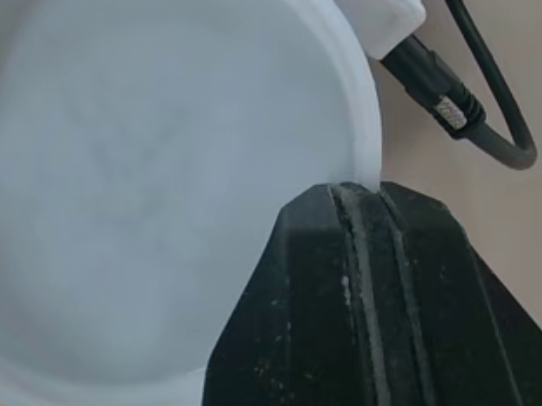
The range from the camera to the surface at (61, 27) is 4.1 in.
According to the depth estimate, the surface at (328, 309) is 2.6 in from the camera.
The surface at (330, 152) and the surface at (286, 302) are 1.7 in apart.
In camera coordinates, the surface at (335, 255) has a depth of 2.8 in.
